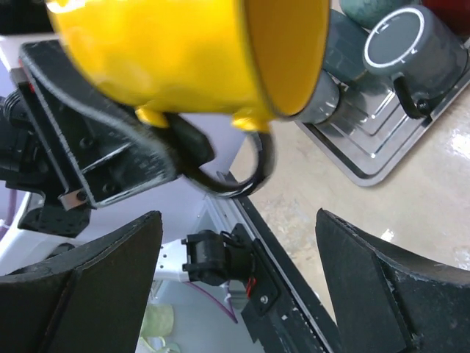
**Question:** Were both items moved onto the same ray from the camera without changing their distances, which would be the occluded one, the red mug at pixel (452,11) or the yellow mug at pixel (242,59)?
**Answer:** The red mug.

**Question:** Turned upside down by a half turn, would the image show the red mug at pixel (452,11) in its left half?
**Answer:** Yes.

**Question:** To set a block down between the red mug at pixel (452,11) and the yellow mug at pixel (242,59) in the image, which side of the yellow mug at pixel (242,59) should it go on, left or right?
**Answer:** Right.

